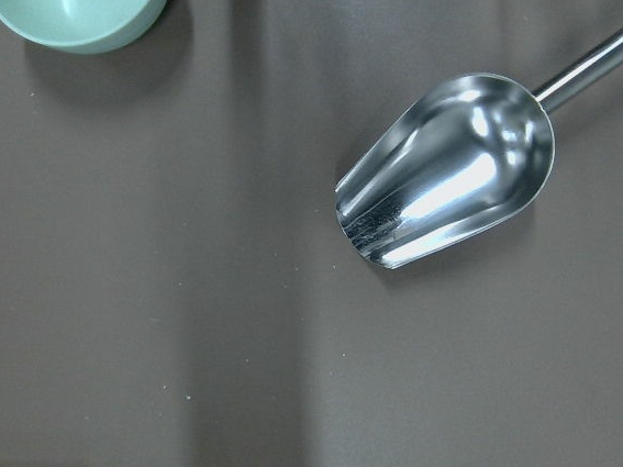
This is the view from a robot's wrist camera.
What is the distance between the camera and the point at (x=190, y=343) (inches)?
14.6 inches
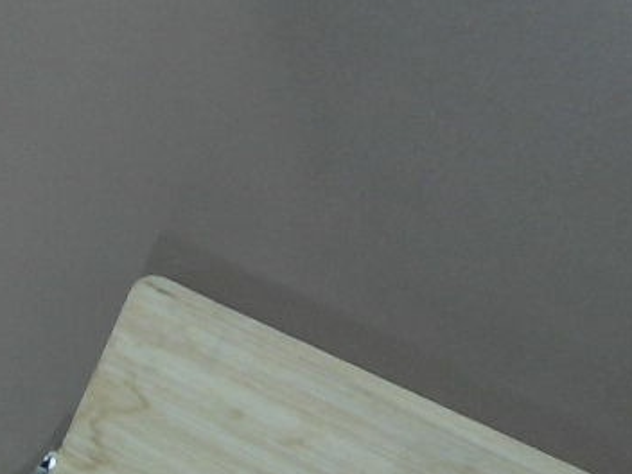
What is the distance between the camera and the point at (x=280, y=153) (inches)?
10.4 inches
